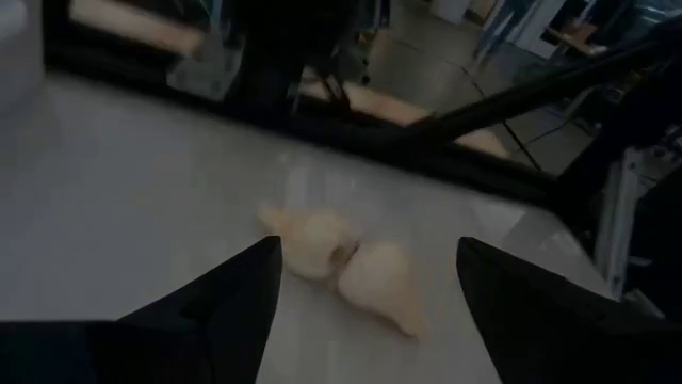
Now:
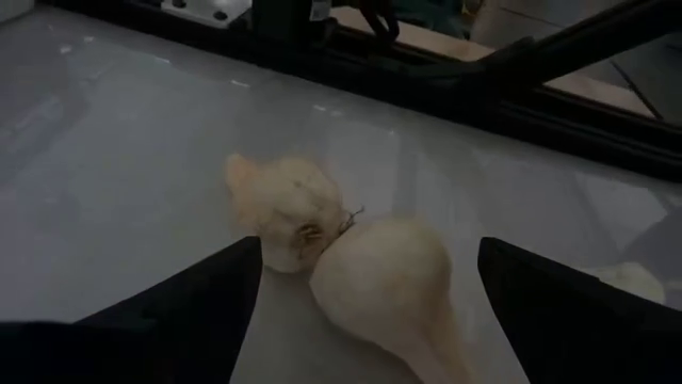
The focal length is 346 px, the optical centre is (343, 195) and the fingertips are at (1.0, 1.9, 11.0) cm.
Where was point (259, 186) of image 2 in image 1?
[306, 230]
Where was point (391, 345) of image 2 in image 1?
[392, 311]
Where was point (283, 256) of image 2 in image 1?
[324, 270]
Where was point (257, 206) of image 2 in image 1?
[309, 240]
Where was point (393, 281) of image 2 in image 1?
[394, 276]
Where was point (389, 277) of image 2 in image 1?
[391, 274]
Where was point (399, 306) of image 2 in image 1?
[397, 289]
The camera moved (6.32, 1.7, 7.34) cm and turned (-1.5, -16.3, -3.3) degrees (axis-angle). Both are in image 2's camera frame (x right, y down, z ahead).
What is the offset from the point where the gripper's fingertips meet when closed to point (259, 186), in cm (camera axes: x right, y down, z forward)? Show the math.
Match in image 1: (306, 230)
Lens distortion: small
With the camera's turn undone = (306, 230) rotated by (1.5, 16.3, 3.3) degrees = (403, 222)
Shift in x = 403 - 259 = 144 px
Pixels from centre = 403 - 343 = 60 px
Depth = (focal length · move right - pixels from centre · move ahead) / shift = (346 · 6.32 - 60 · 7.34) / 144 = (2186.72 - 440.4) / 144 = 1746.32 / 144 = 12.1 cm
Right of the camera = (x - centre x) · depth / focal length = (259 - 343) · 12.1 / 346 = -2.9 cm
Down from the camera = (y - centre y) · depth / focal length = (186 - 195) · 12.1 / 346 = -0.3 cm
Offset = (right, down, depth) - fingertips = (-2.9, -0.3, 12.1) - (1.0, 1.9, 11.0) = (-3.9, -2.2, 1.1) cm
Between the fingers? no
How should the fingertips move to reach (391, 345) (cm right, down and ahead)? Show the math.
Match in image 1: (392, 311)
Lens distortion: small
With the camera's turn undone = (392, 311) rotated by (1.5, 16.3, 3.3) degrees = (491, 316)
Shift in x = 491 - 391 = 100 px
Pixels from centre = 491 - 343 = 148 px
Depth = (focal length · move right - pixels from centre · move ahead) / shift = (346 · 6.32 - 148 · 7.34) / 100 = (2186.72 - 1086.32) / 100 = 1100.4 / 100 = 11.0 cm
Right of the camera = (x - centre x) · depth / focal length = (391 - 343) · 11.0 / 346 = 1.5 cm
Down from the camera = (y - centre y) · depth / focal length = (345 - 195) · 11.0 / 346 = 4.8 cm
Offset = (right, down, depth) - fingertips = (1.5, 4.8, 11.0) - (1.0, 1.9, 11.0) = (0.5, 2.9, 0.0) cm
Between the fingers? no
